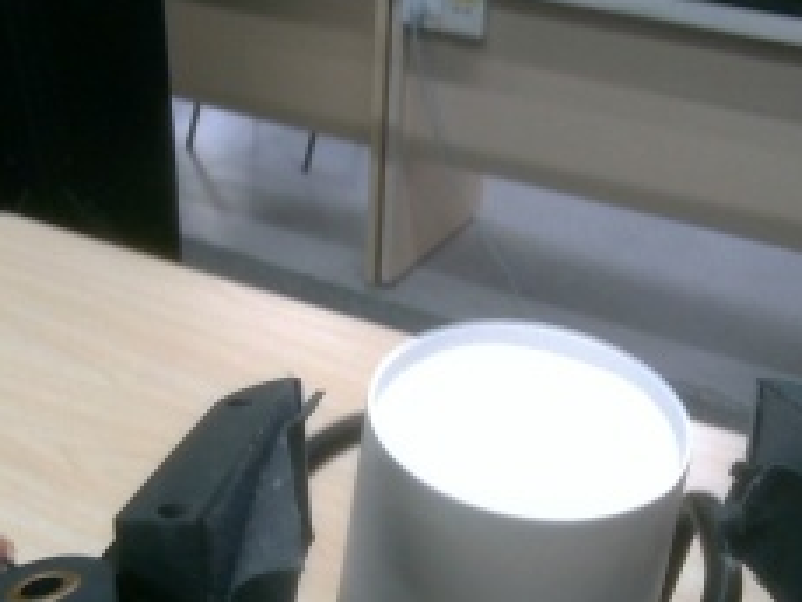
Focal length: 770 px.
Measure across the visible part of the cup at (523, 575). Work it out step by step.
True span ≈ 5.1 cm
Edge pixels: (349, 545), (659, 600)
Apparent span = sqrt((659 - 349)^2 + (600 - 545)^2) = 315 px
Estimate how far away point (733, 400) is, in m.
1.58
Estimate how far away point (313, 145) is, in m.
2.48
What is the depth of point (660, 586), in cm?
11.1
